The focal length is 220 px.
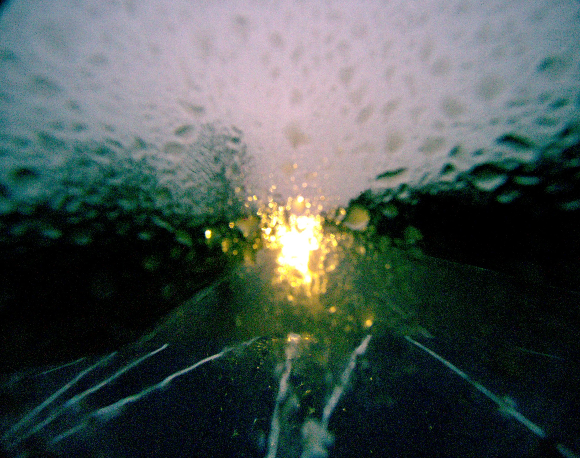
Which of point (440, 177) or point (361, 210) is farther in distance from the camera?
point (361, 210)

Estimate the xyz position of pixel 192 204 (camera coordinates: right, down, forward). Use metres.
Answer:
(-32.73, -8.17, 74.49)

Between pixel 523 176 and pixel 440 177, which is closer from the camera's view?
pixel 523 176

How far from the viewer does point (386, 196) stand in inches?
1124

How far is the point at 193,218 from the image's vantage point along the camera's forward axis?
74.6 metres

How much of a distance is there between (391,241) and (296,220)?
893 cm

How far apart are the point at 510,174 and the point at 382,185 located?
67.6ft

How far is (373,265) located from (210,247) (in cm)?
1122

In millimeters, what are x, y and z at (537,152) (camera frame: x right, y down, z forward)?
(12598, -3880, 10609)

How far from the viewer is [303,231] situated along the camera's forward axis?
77.7ft

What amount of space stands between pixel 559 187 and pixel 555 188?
1794mm

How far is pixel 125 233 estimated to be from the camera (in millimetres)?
40843

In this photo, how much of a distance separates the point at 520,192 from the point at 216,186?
2710 centimetres

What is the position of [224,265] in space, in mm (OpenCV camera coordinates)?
(-2712, 1500, 9133)

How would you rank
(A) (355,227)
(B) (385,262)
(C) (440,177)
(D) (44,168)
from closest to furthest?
1. (B) (385,262)
2. (C) (440,177)
3. (A) (355,227)
4. (D) (44,168)

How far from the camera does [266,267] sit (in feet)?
28.2

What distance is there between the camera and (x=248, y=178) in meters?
31.6

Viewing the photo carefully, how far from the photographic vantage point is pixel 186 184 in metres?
70.1

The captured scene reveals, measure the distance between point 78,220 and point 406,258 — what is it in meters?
57.3

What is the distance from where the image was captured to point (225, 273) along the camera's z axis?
26.2 ft

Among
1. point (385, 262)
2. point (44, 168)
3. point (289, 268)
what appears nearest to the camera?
point (289, 268)

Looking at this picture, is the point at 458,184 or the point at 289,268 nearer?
the point at 289,268

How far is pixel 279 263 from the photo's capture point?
942 centimetres
